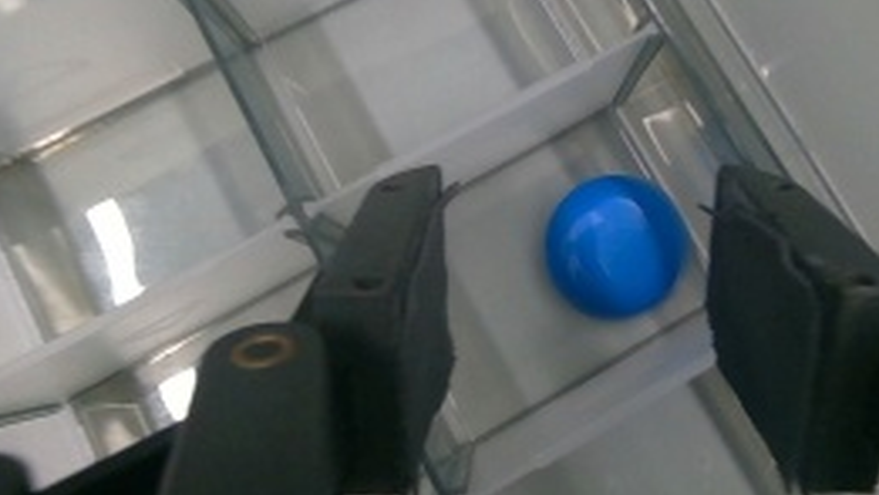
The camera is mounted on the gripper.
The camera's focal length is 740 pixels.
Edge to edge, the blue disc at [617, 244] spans 0.026 m.
